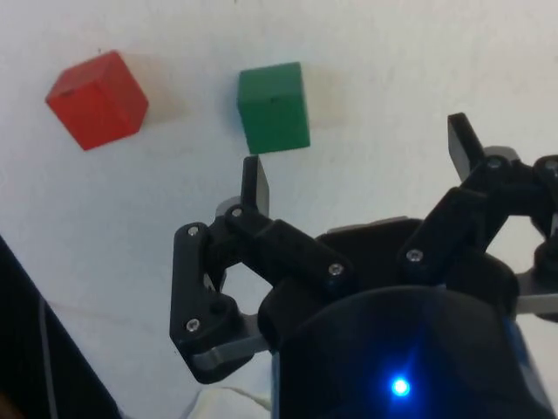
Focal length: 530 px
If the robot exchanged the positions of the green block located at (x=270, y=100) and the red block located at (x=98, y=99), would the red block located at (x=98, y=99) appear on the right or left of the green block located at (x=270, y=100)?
right

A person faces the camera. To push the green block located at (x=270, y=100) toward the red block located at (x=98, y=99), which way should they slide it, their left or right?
right

